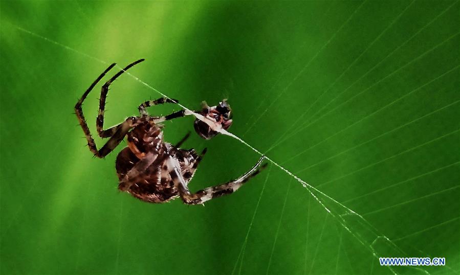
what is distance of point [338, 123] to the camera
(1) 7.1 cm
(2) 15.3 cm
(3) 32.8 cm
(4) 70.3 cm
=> (1)
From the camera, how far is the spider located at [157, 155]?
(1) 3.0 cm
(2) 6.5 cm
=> (2)
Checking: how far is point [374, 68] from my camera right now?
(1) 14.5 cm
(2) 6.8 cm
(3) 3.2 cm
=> (2)
